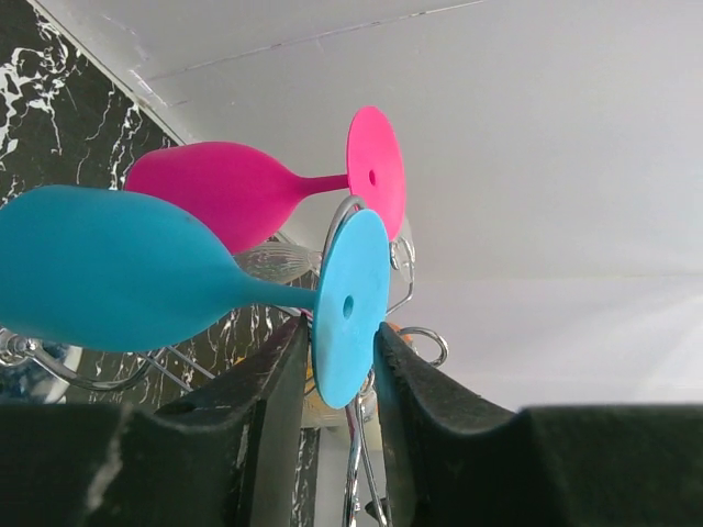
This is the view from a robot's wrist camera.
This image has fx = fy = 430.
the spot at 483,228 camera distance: 87 centimetres
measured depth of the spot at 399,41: 47 centimetres
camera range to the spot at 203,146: 28 centimetres
